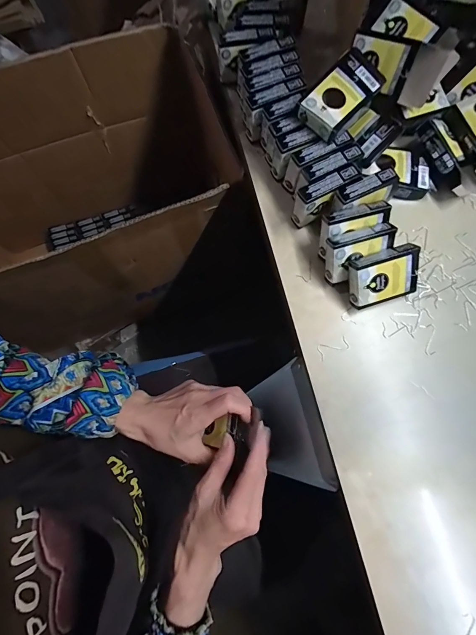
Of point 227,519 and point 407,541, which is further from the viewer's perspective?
point 407,541

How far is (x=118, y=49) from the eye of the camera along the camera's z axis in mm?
573

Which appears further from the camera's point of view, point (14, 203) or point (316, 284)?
point (14, 203)

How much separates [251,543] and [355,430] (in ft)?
0.982

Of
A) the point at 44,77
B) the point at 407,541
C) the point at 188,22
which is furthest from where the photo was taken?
the point at 44,77

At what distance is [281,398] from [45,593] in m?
0.277

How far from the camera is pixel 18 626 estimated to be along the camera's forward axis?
0.209 m

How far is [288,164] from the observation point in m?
0.379

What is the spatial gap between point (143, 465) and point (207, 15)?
0.700 m

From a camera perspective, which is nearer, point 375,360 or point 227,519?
point 227,519

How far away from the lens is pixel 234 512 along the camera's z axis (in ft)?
0.929

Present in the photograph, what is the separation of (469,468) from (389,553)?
0.405ft

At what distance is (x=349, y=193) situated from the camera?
347 mm

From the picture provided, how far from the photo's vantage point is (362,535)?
324 millimetres

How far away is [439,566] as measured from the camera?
0.326m

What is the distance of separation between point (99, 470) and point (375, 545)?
1.031ft

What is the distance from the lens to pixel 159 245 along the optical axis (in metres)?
0.541

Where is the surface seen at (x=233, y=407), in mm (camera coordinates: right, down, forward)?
(-4, 92, 323)

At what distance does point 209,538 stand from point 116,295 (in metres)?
0.492

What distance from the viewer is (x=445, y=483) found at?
34.0 centimetres

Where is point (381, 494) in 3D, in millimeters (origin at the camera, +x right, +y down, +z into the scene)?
(151, 186, 335)

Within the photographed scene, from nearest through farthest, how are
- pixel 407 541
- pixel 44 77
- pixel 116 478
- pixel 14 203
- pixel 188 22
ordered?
pixel 407 541, pixel 116 478, pixel 188 22, pixel 44 77, pixel 14 203

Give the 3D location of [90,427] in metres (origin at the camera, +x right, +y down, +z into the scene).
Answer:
(-0.156, 0.117, 0.334)
